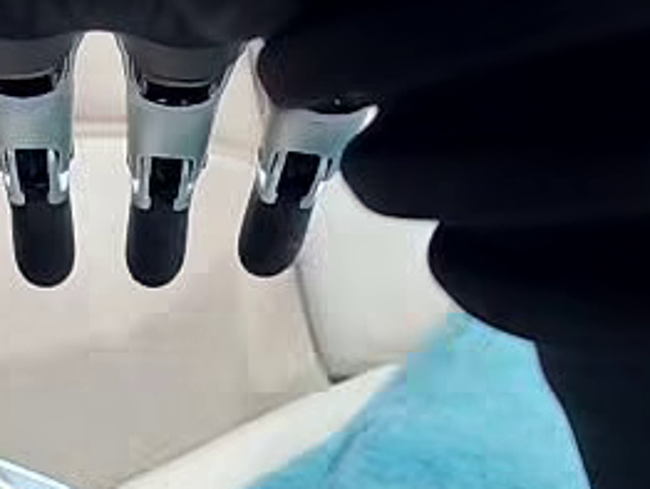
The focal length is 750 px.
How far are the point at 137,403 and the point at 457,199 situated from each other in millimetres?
319

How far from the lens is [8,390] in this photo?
293 mm

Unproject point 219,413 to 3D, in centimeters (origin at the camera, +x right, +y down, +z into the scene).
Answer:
(-5.8, 9.3, 40.7)

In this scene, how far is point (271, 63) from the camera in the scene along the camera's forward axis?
74mm

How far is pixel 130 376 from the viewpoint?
35.9cm

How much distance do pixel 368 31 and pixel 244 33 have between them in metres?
0.015

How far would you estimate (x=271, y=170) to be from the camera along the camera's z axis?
15.7 cm

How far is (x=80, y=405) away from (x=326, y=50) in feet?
0.968

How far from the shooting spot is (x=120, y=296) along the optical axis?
36.7cm

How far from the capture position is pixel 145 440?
353 mm

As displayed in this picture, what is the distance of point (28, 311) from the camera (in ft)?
1.032

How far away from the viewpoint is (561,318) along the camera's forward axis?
64 mm

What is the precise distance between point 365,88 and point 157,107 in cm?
8.3

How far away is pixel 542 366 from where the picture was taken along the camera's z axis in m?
0.070

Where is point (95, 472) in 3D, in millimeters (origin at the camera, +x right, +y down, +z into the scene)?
(-104, 103, 320)

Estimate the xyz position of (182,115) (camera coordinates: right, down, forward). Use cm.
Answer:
(-2.7, -2.4, 14.3)
